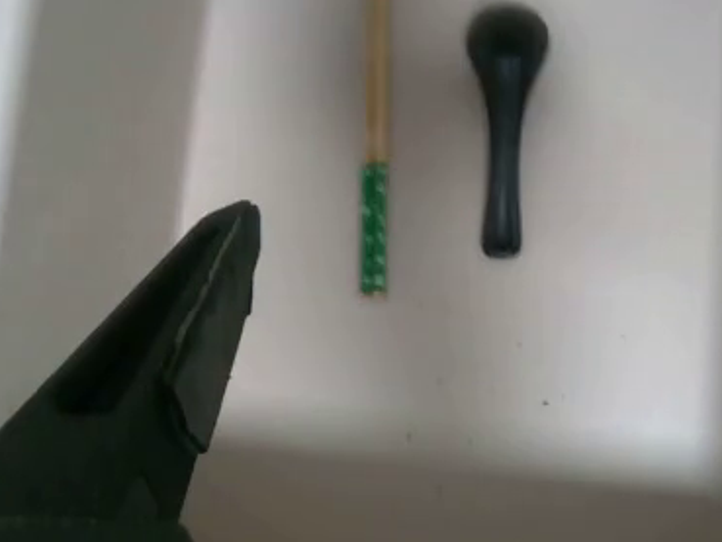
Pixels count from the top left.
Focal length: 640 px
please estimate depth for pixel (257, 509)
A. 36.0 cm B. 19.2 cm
A. 36.0 cm
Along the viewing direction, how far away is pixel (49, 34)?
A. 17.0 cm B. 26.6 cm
B. 26.6 cm
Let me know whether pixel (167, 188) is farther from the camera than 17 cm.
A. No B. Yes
B. Yes
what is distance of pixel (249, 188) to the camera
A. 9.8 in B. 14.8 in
B. 14.8 in
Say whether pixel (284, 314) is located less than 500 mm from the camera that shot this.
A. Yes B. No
A. Yes
